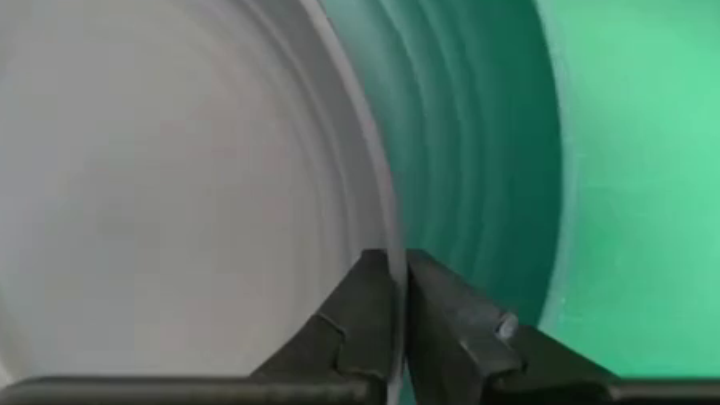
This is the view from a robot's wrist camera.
The surface at column 384, row 258 and the surface at column 631, row 13: which one is nearer to the camera? -> surface at column 384, row 258
closer to camera: the surface at column 264, row 284 or the surface at column 485, row 330? -> surface at column 485, row 330
The surface at column 583, row 242 — depth in cm? Digits only. -> 14.7
Camera-to-surface at column 458, row 288 range in cm? Digits only. -> 8.5
how far away is the surface at column 583, row 242 from the surface at column 592, row 266
Give it in cm. Digits only. -> 0.7
Tell me the distance between the surface at column 458, row 288 and the surface at column 384, row 258. Give it in cm. Digits only. -> 2.0
